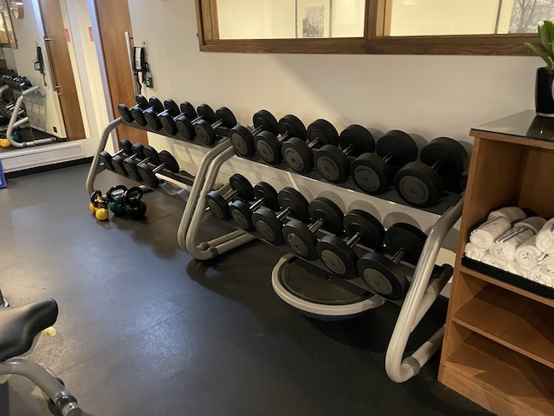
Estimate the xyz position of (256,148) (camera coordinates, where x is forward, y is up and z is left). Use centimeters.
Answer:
(208, 29, 10)

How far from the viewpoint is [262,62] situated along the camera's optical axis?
2.42 meters

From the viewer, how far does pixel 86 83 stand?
4461 mm

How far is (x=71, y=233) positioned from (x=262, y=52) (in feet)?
6.04

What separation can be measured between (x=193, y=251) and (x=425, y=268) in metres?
1.44

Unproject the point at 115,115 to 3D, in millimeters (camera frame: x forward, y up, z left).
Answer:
(4258, 941, 1643)

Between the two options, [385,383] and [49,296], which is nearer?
[385,383]

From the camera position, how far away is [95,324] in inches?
79.7

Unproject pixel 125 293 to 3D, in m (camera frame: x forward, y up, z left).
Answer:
(2.26, -0.46, 0.82)

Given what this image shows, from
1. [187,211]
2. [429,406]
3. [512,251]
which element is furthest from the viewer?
[187,211]

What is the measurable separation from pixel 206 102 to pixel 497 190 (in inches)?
82.0

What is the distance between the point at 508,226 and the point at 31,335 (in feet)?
5.27

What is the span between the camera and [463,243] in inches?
53.9

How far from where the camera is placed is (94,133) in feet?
15.3

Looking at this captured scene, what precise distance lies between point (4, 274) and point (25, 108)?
2.65 meters

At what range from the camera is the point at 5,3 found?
406cm

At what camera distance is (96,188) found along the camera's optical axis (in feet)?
12.5

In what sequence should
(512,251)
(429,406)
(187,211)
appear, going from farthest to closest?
(187,211) → (429,406) → (512,251)

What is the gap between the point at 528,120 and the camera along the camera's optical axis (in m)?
1.32

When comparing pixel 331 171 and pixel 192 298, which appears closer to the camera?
pixel 331 171

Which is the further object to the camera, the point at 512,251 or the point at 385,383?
the point at 385,383

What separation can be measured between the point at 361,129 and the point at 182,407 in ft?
4.48

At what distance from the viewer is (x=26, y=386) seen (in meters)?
1.66
